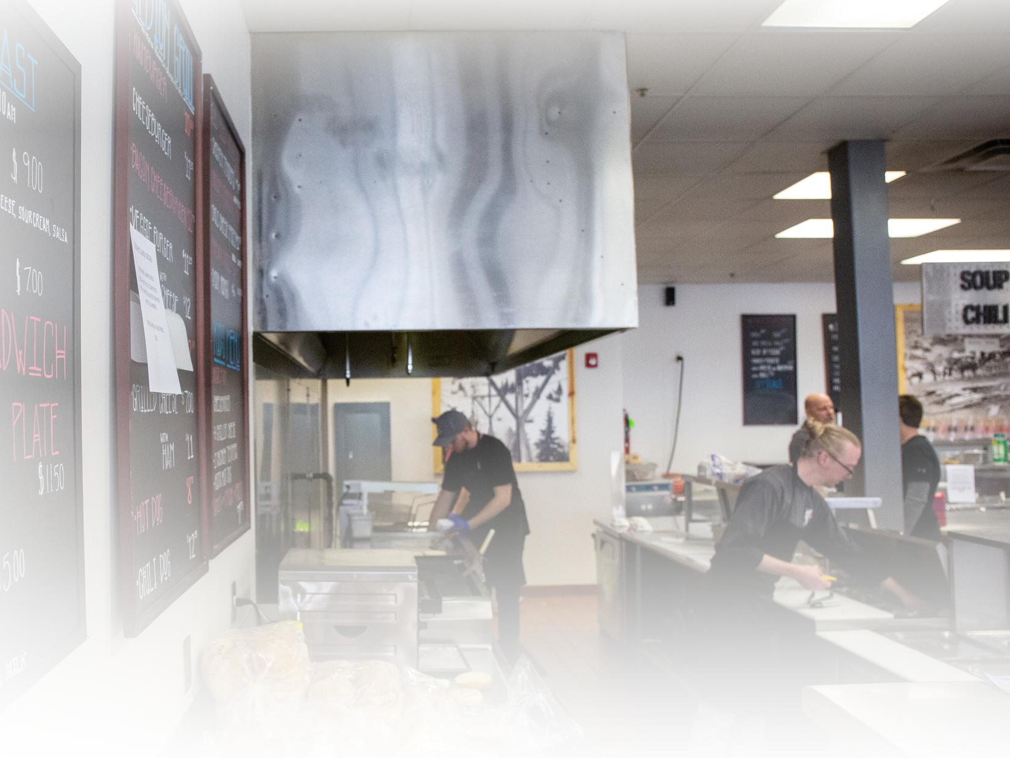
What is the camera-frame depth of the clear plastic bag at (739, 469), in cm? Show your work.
Opposite edges: (710, 456), (760, 472)
True size across the view ≈ 30.9 cm
Size in the image = √((760 − 710)² + (472 − 456)²) = 52 px
Focal length ≈ 820 px
Depth = focal length × true size / size in the image = 820 × 30.9 / 52 = 487.3 cm
